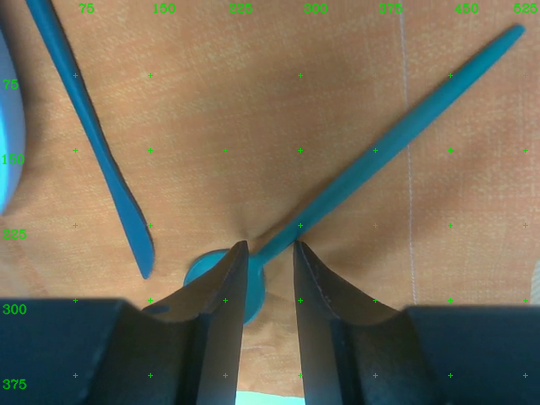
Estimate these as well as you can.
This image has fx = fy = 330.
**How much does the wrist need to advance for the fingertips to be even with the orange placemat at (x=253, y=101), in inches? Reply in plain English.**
The orange placemat at (x=253, y=101): 1.2in.

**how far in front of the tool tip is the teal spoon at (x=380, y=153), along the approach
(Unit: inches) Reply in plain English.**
0.4in.

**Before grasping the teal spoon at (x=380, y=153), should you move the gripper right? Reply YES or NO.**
YES

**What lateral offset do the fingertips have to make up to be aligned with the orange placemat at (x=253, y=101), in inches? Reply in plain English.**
Estimate: 0.2in left.

